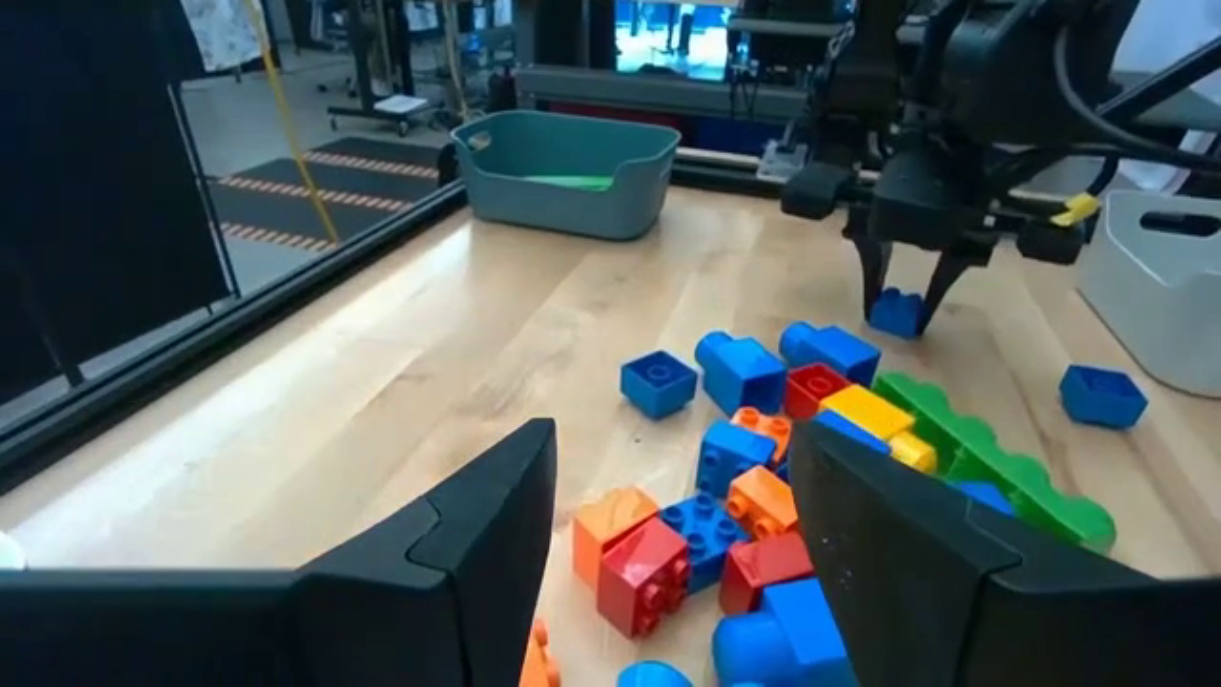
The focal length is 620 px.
Since the green block at [973, 460] won't move, the blue block at [655, 378] must go to the right in the image to meet it.
Horizontal move in the image needed to bring the blue block at [655, 378] to the yellow block at [853, 401]: right.
